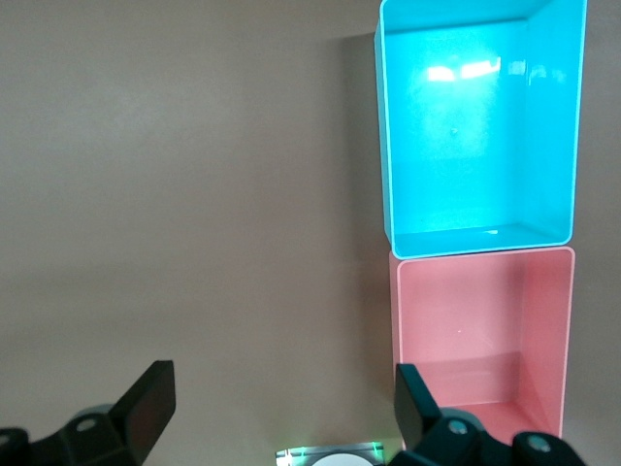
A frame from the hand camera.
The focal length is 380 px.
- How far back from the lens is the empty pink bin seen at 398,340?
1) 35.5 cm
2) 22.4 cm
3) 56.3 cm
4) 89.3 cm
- 3
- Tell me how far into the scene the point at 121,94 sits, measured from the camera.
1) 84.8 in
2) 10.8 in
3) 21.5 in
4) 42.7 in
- 3
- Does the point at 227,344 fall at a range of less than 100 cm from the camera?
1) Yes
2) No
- 1
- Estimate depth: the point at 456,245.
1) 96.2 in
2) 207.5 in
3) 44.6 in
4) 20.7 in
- 4
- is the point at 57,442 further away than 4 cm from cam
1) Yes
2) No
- 1
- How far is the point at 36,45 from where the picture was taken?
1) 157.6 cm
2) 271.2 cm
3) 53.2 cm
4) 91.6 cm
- 3
